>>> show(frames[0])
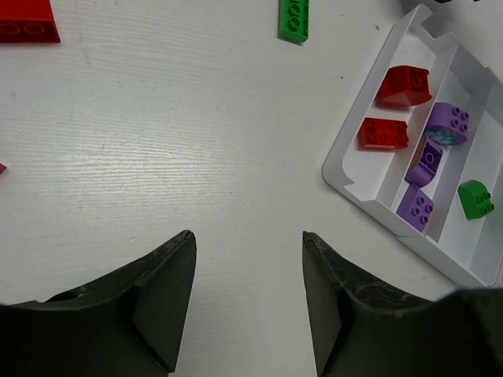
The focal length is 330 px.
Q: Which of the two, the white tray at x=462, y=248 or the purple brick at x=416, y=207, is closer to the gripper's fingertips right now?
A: purple brick
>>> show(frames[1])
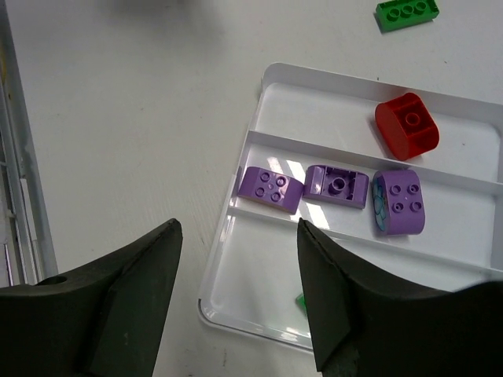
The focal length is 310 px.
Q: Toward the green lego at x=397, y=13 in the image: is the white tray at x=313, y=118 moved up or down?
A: up
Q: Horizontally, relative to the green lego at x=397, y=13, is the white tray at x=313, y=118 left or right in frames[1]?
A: left
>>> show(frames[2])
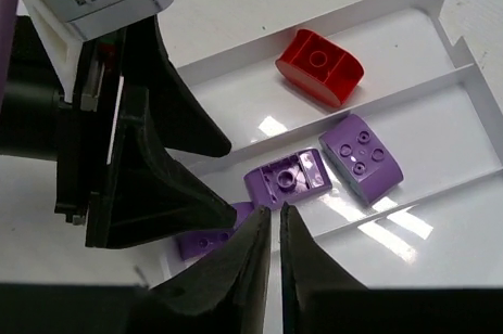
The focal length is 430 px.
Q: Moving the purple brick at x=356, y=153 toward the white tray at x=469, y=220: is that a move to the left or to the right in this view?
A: right
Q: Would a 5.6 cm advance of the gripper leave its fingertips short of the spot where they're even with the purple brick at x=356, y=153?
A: yes
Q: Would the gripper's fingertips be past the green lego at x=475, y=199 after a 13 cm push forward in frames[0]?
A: no
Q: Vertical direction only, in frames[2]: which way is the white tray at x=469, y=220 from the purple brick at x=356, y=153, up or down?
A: down
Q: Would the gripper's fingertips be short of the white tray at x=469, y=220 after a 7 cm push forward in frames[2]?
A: yes
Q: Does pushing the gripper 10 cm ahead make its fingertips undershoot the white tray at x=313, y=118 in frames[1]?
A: yes
